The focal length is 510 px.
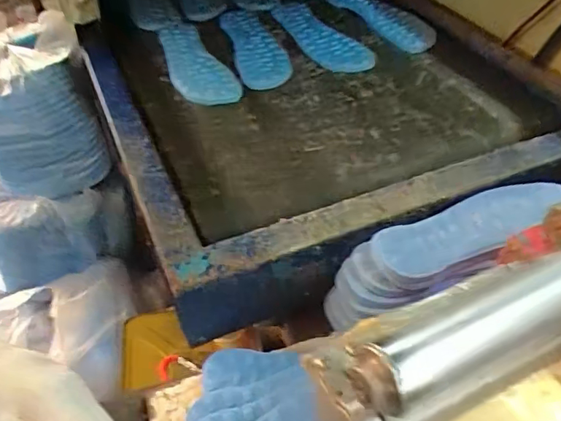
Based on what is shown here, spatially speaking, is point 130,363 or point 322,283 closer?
point 322,283

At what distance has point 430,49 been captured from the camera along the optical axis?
0.81m

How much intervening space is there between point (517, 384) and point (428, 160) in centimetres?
35.8

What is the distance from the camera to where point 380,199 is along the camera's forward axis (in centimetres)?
55.7

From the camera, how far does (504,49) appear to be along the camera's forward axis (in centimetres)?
76.7

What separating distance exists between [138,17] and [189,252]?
0.54 m

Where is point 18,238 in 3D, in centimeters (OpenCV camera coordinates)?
(-49.1, 5.2, 94.0)

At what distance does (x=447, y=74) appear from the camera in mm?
754

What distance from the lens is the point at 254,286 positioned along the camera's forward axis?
51.1 centimetres

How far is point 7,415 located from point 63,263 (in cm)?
74.9

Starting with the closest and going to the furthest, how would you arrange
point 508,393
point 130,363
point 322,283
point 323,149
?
point 508,393 < point 322,283 < point 323,149 < point 130,363

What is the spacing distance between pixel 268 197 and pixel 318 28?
0.40 m

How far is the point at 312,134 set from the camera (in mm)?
654

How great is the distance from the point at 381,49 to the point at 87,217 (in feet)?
2.11

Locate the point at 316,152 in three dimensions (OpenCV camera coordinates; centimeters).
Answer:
(4.3, -7.0, 62.6)

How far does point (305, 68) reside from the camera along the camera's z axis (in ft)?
2.54

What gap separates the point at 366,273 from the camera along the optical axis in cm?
49.4

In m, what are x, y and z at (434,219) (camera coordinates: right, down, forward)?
(0.162, 0.009, 0.542)

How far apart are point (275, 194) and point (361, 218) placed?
0.10 meters

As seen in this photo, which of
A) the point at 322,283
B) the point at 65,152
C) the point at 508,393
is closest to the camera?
the point at 508,393

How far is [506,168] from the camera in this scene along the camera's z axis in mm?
589

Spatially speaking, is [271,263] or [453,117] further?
[453,117]

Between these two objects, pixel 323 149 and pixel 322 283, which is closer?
pixel 322 283
